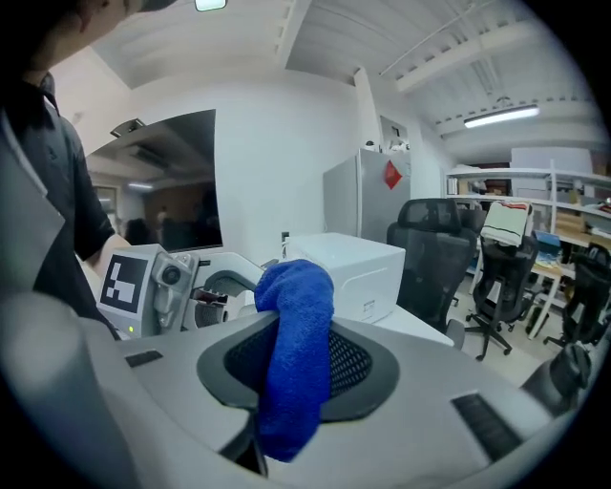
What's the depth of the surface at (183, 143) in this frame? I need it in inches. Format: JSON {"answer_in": 19.2}
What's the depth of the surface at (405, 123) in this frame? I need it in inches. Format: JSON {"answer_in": 46.3}
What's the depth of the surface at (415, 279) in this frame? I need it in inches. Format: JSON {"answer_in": 26.9}
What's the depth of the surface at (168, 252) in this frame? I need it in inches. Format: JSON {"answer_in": 22.4}
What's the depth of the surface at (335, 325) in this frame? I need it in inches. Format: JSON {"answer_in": 3.4}
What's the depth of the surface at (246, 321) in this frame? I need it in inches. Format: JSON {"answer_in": 3.3}
